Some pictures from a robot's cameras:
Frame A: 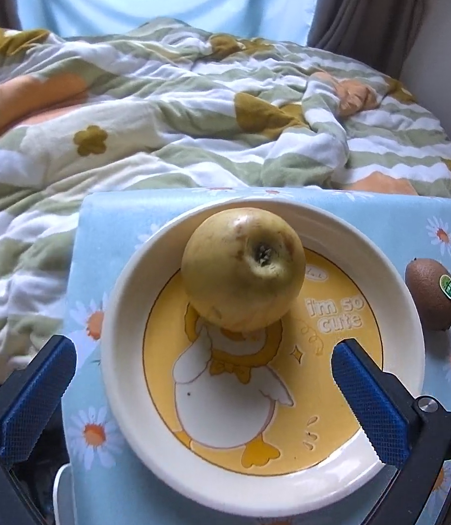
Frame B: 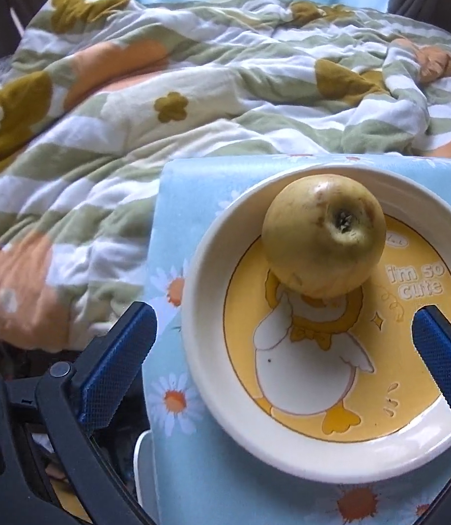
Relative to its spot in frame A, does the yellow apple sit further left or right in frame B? right
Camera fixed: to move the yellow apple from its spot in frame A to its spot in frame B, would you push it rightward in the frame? yes
